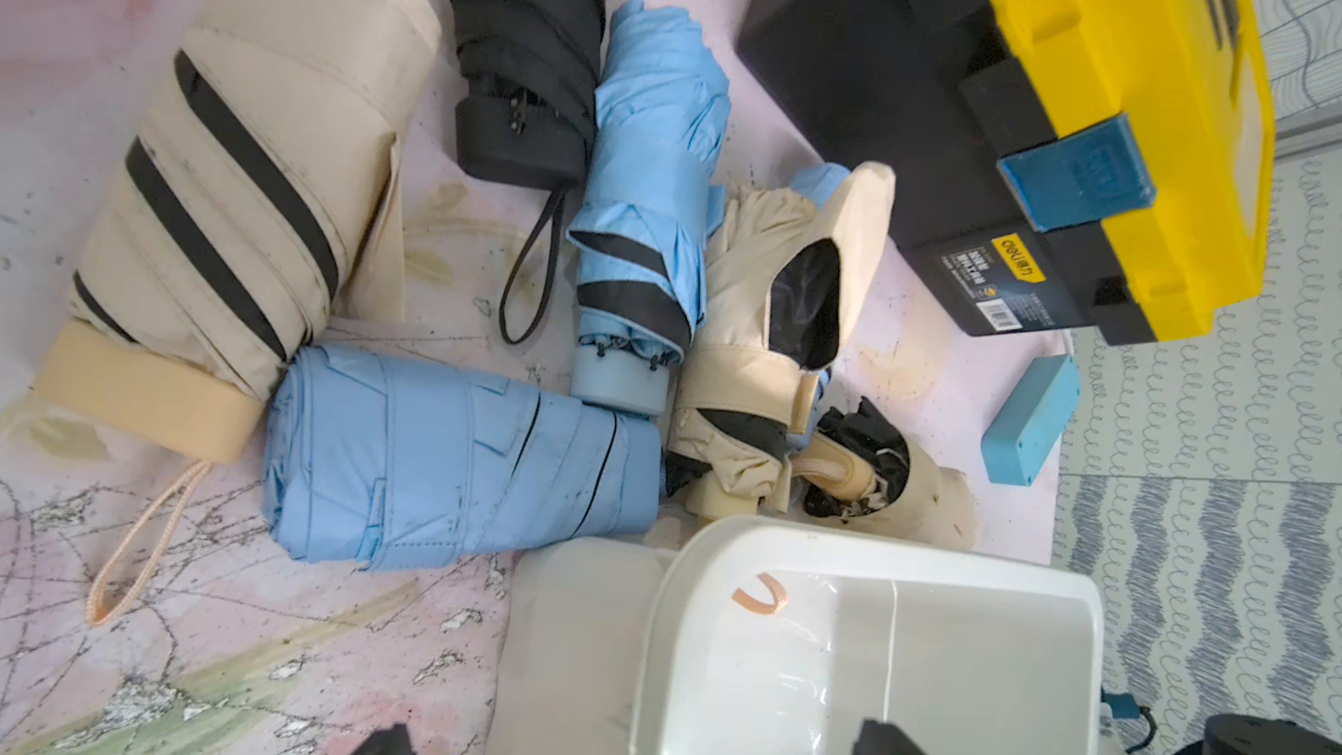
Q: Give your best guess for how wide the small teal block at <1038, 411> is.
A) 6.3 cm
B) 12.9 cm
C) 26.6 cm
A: A)
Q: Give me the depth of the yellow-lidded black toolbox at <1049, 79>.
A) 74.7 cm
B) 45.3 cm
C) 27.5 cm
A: C)
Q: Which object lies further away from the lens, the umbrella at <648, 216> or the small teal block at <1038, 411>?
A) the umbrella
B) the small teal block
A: B)
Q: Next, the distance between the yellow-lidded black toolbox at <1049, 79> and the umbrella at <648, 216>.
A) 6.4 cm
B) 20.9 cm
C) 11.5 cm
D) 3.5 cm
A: B)
